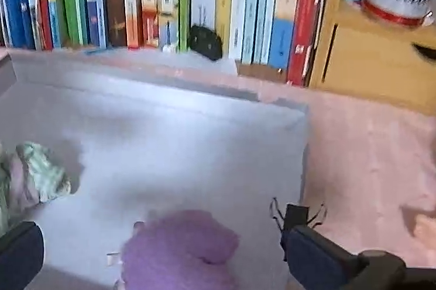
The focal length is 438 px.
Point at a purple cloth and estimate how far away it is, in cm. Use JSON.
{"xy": [180, 266], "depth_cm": 23.9}
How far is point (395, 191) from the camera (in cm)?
32.4
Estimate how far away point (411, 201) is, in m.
0.315
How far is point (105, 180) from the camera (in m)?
0.335
